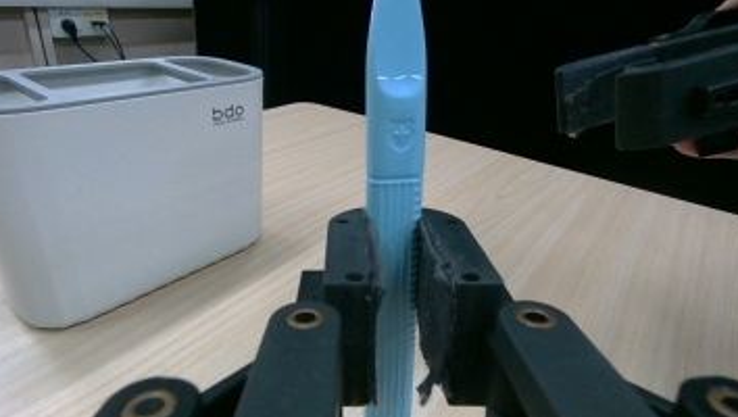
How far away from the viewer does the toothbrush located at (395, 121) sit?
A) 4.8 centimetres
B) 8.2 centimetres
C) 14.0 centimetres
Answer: B) 8.2 centimetres
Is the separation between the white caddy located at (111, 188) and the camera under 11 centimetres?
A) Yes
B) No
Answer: B) No
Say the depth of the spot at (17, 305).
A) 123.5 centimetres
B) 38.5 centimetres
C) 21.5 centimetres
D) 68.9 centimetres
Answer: C) 21.5 centimetres
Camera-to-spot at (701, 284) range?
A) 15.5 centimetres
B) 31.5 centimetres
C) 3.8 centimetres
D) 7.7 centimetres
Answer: B) 31.5 centimetres
